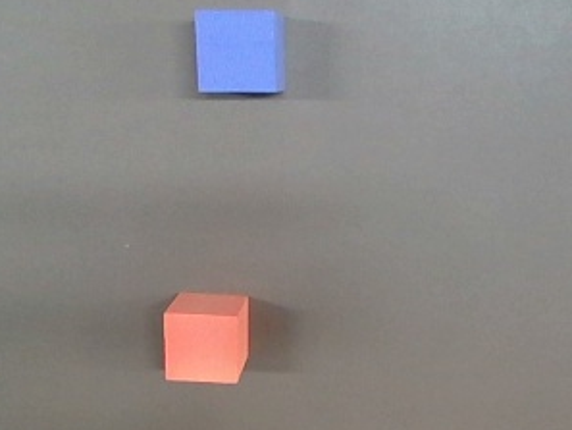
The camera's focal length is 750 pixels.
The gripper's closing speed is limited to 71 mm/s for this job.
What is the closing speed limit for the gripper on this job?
71 mm/s

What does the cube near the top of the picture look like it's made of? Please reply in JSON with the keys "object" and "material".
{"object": "cube near the top", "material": "possibly foam or painted wood"}

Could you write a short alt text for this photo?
A blue cube and an orange-red cube sit apart on a plain grey surface.

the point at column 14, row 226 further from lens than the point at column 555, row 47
Yep

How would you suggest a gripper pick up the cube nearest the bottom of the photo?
Grip it gently by opposite sides

